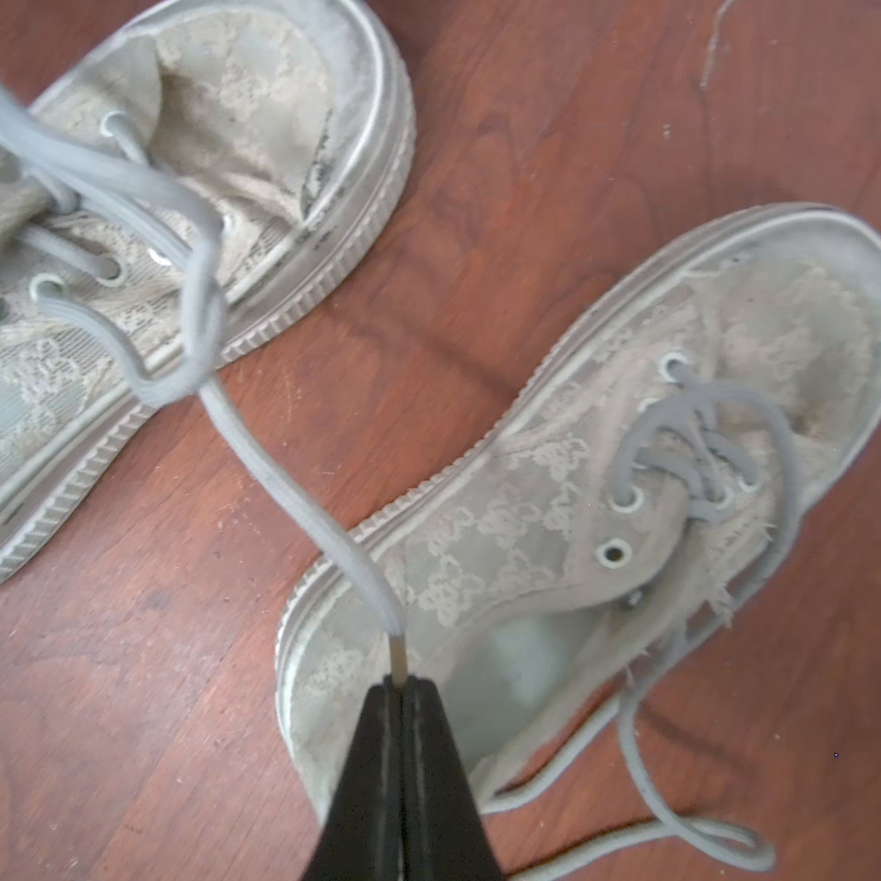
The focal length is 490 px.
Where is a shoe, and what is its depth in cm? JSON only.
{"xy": [591, 539], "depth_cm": 13.3}
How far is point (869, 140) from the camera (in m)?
0.215
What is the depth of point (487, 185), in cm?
19.9
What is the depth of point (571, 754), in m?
0.188
